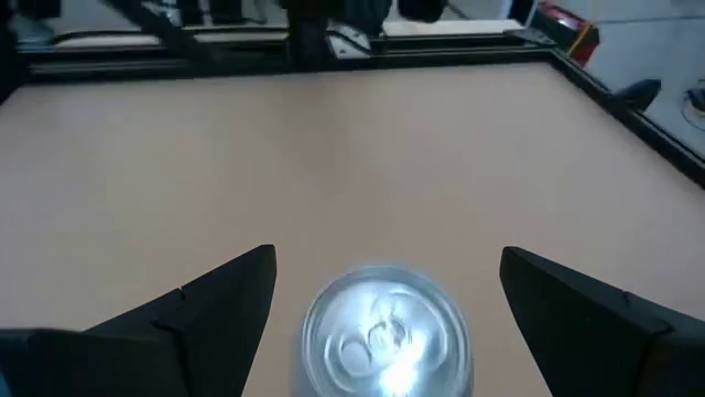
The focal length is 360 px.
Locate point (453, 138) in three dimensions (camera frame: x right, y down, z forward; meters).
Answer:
(0.105, -0.068, 0.391)

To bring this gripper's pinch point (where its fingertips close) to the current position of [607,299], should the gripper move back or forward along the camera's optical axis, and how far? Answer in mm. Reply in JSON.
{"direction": "back", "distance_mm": 38}

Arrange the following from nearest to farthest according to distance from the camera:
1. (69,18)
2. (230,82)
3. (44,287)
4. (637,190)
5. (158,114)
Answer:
(44,287), (637,190), (158,114), (230,82), (69,18)

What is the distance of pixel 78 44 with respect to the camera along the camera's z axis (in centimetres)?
45.4

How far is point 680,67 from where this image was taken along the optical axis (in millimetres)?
2391

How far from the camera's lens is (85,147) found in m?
0.345

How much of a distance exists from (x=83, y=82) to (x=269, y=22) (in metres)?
0.264

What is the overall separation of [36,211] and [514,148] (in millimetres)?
448

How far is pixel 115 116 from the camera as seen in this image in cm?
38.1

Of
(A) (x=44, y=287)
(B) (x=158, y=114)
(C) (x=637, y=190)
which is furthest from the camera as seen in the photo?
(B) (x=158, y=114)

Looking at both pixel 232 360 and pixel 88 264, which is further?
pixel 88 264

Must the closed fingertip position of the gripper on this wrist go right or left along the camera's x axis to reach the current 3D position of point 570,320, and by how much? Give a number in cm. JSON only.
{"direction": "right", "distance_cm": 3.5}

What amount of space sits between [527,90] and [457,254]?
30.2 cm

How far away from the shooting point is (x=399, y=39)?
52.1cm

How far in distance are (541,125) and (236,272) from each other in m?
0.428

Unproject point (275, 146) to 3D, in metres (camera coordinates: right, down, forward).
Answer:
(-0.083, -0.056, 0.363)

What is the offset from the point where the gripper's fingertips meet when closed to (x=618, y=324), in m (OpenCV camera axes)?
(0.037, 0.004, -0.045)

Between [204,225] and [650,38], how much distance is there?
3639 millimetres

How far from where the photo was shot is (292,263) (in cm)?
26.9

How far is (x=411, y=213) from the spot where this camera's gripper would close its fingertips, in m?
0.206

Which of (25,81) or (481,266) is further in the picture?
(25,81)

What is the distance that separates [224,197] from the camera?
31.1 cm

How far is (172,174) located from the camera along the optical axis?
0.326 meters

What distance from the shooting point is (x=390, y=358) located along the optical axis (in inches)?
7.99

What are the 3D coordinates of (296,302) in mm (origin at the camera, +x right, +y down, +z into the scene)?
(-42, 70, 247)

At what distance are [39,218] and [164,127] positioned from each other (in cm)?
13.9
